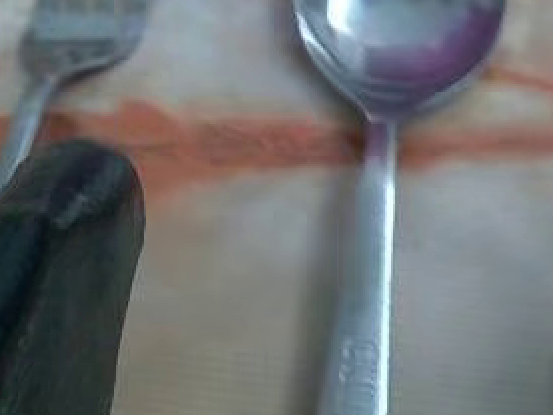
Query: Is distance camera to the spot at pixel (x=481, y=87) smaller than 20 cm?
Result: yes
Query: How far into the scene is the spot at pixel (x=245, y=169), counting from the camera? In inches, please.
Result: 5.4 in
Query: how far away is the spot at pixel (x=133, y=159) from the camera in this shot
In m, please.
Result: 0.141 m
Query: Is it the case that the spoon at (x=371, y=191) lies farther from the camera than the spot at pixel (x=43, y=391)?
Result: yes
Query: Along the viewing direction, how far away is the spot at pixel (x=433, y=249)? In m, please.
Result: 0.126 m
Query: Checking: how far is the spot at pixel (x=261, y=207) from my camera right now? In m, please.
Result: 0.133 m
